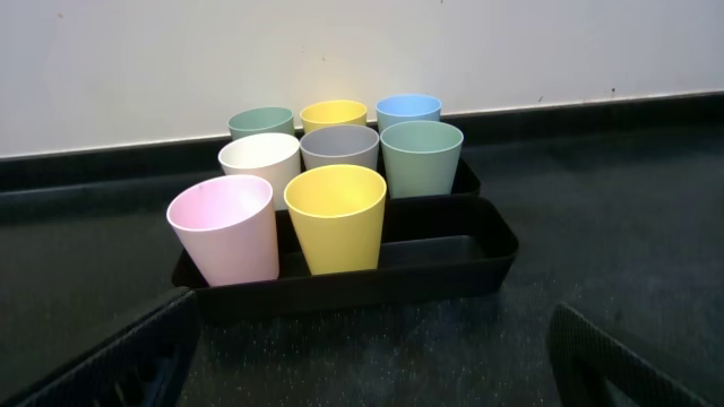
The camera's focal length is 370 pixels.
Input: If the image were rotated 180 degrees in its own plane, which side of the pink cup at (220, 215) would the grey cup at (337, 145) be on, right or left?
[A] left [B] right
Output: A
Input: Which side of the image, left or right, is nearer to the pink cup at (220, 215)?
[A] right [B] left
Output: B
